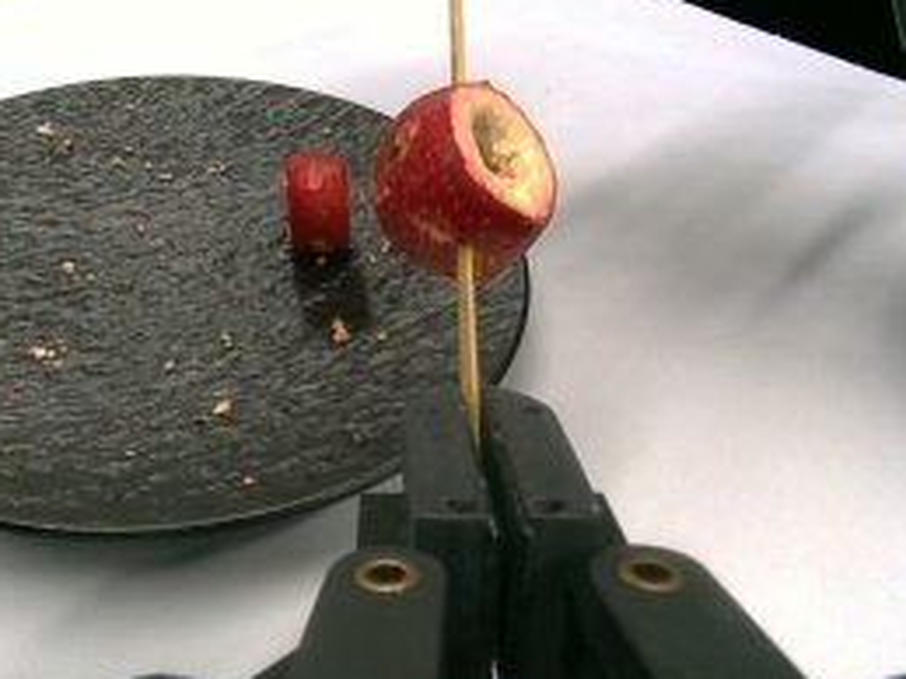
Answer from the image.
<question>In the real world, how wide is the cored red fruit at (466, 173)?
[A] 1.3 cm [B] 2.7 cm</question>
<answer>[B] 2.7 cm</answer>
<question>Say which is more distant from the camera: the plate or the cored red fruit at (466, 173).
[A] the plate [B] the cored red fruit</question>
<answer>[A] the plate</answer>
<question>How far do you reckon the cored red fruit at (466, 173) is from the plate at (61, 348)?
[A] 14.8 cm [B] 7.9 cm</question>
<answer>[A] 14.8 cm</answer>
